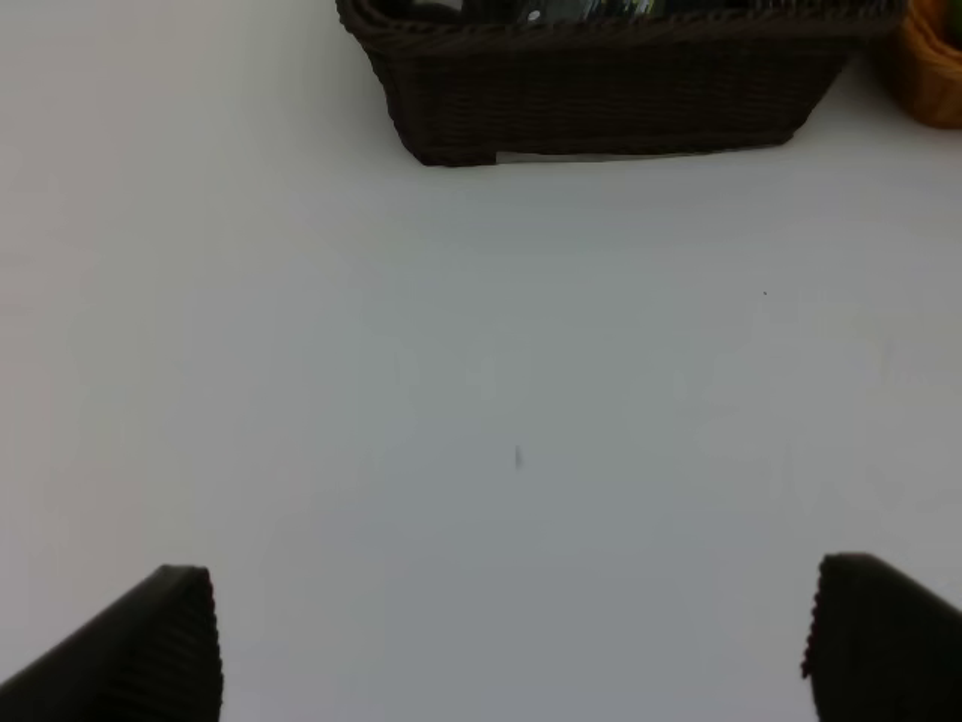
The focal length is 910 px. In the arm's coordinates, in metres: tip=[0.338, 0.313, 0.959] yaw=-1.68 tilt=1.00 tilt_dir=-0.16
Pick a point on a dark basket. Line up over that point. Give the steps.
Dark basket: pixel (602, 91)
Going straight down, the gripper lands: below the image
Offset right in the image ≈ 0.077 m
Offset up in the image ≈ 0.360 m
Image right, in the arm's axes = (cos(yaw), sin(yaw)) = (cos(-1.68), sin(-1.68)) = (-0.109, -0.994)
Image up, in the arm's axes = (-sin(yaw), cos(yaw)) = (0.994, -0.109)
Move = offset right × image right + offset up × image up = 0.077 × (-0.109, -0.994) + 0.360 × (0.994, -0.109) = (0.349, -0.116) m
Target = tip + move = (0.338, 0.313) + (0.349, -0.116) = (0.687, 0.197) m
Length of the move = √(0.349² + (-0.116)²) = 0.368 m
Lined up to begin with (within 0.02 m)? 0.368 ≥ 0.02, so no
